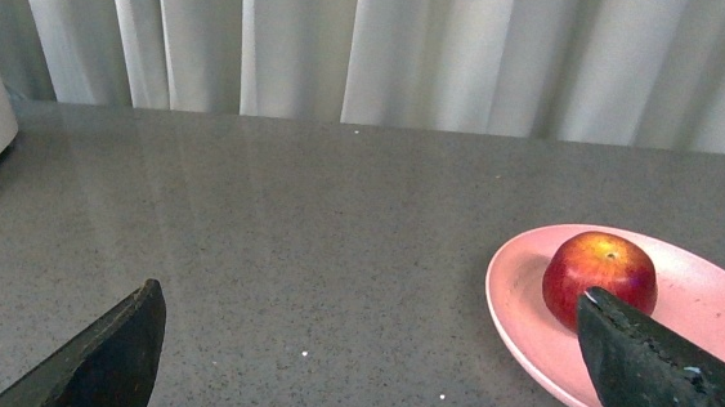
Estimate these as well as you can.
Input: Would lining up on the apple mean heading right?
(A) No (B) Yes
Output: (B) Yes
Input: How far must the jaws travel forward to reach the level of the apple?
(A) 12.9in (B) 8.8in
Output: (B) 8.8in
